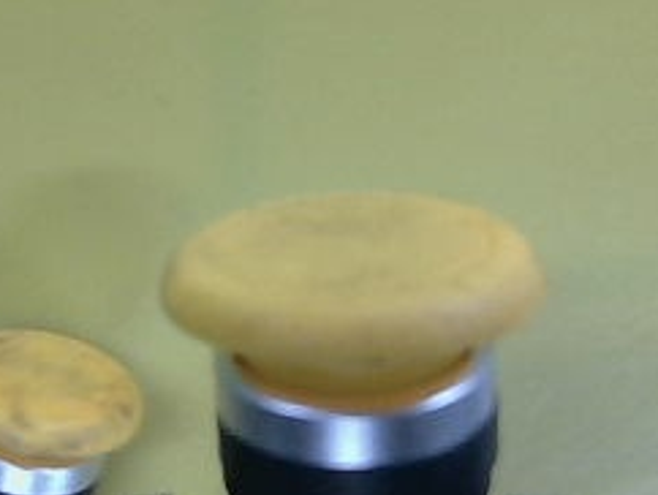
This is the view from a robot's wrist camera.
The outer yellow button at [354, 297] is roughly 4.3 cm across.
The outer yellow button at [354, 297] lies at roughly 13.5 cm from the camera.
